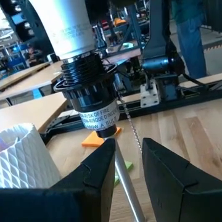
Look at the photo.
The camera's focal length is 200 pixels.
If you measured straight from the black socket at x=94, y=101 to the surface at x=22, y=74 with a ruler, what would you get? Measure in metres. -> Estimated: 2.861 metres.
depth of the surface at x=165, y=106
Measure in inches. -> Close to 20.5 inches.
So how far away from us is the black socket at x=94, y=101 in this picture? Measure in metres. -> Roughly 0.167 metres.
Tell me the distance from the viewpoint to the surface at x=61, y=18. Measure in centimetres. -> Estimated at 14.9 centimetres.
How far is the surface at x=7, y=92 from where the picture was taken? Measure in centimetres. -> Approximately 201.4 centimetres.
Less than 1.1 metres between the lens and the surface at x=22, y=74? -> no
